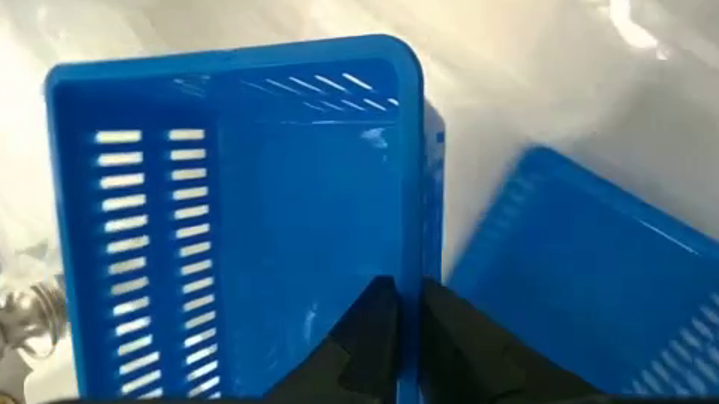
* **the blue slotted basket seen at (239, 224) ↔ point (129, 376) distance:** 6.5 centimeters
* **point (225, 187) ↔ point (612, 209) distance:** 18.5 centimeters
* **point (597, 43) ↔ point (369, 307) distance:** 21.2 centimeters
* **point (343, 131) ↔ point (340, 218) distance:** 3.0 centimeters
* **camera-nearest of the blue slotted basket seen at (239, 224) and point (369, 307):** point (369, 307)
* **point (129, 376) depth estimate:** 16.4 centimeters
